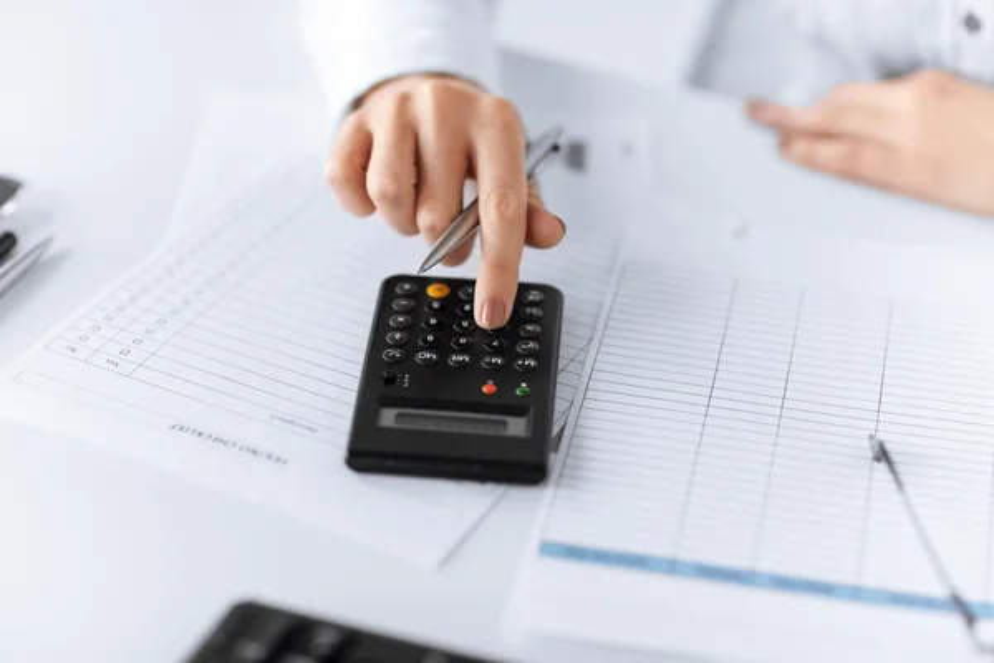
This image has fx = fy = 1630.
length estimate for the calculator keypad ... 0.065 metres.
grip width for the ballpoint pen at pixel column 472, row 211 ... 0.012 metres.
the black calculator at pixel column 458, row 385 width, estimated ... 0.093 metres.
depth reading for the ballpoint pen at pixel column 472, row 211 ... 0.734 metres.
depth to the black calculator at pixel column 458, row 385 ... 0.665 metres.
